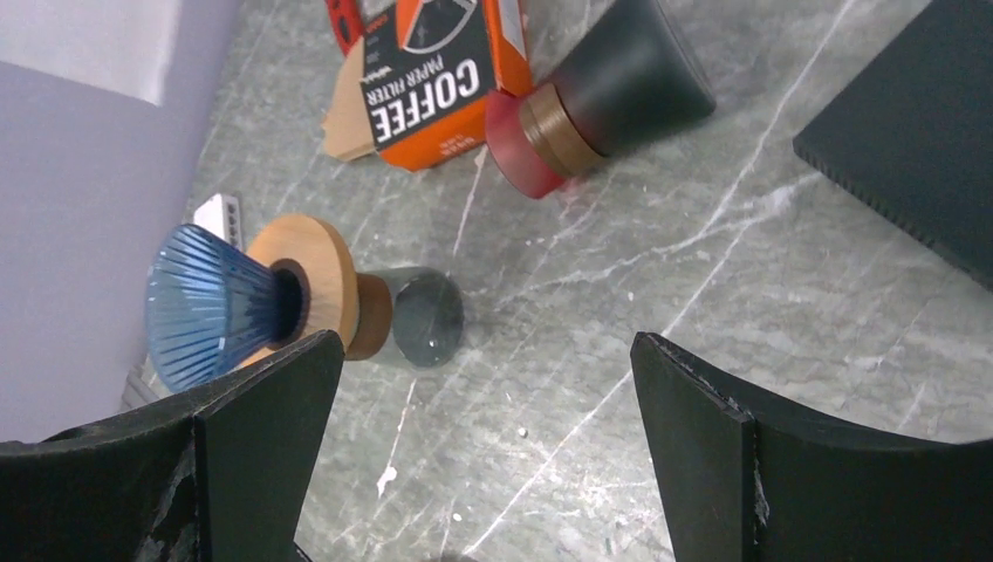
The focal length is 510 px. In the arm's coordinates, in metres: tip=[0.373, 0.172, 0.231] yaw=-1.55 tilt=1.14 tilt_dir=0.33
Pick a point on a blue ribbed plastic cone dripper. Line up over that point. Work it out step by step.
Blue ribbed plastic cone dripper: at (212, 299)
Going straight down, the gripper lands at: (685, 357)
Gap right in the image ≈ -0.183 m
Gap up in the image ≈ 0.028 m
Image right, in the arm's axes = (cos(yaw), sin(yaw)) = (cos(-1.55), sin(-1.55)) = (0.021, -1.000)
Image up, in the arm's axes = (-sin(yaw), cos(yaw)) = (1.000, 0.021)
Move = gap right × image right + gap up × image up = -0.183 × (0.021, -1.000) + 0.028 × (1.000, 0.021) = (0.024, 0.184) m
Target = tip + move = (0.373, 0.172) + (0.024, 0.184) = (0.397, 0.356) m
Length of the move = √(0.024² + 0.184²) = 0.186 m
Lined up already (within 0.02 m)? 0.186 ≥ 0.02, so no
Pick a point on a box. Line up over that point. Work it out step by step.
Box: at (439, 52)
Going straight down, the gripper lands at: (685, 357)
Gap right in the image ≈ -0.157 m
Gap up in the image ≈ 0.238 m
Image right, in the arm's axes = (cos(yaw), sin(yaw)) = (cos(-1.55), sin(-1.55)) = (0.021, -1.000)
Image up, in the arm's axes = (-sin(yaw), cos(yaw)) = (1.000, 0.021)
Move = gap right × image right + gap up × image up = -0.157 × (0.021, -1.000) + 0.238 × (1.000, 0.021) = (0.235, 0.162) m
Target = tip + move = (0.373, 0.172) + (0.235, 0.162) = (0.608, 0.334) m
Length of the move = √(0.235² + 0.162²) = 0.285 m
Lined up already (within 0.02 m)? 0.285 ≥ 0.02, so no
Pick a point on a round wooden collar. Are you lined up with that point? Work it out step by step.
Round wooden collar: at (298, 240)
Going straight down, the gripper lands at: (685, 357)
Gap right in the image ≈ -0.202 m
Gap up in the image ≈ 0.074 m
Image right, in the arm's axes = (cos(yaw), sin(yaw)) = (cos(-1.55), sin(-1.55)) = (0.021, -1.000)
Image up, in the arm's axes = (-sin(yaw), cos(yaw)) = (1.000, 0.021)
Move = gap right × image right + gap up × image up = -0.202 × (0.021, -1.000) + 0.074 × (1.000, 0.021) = (0.070, 0.204) m
Target = tip + move = (0.373, 0.172) + (0.070, 0.204) = (0.443, 0.376) m
Length of the move = √(0.070² + 0.204²) = 0.216 m
Lined up (within 0.02 m)? 0.216 ≥ 0.02, so no
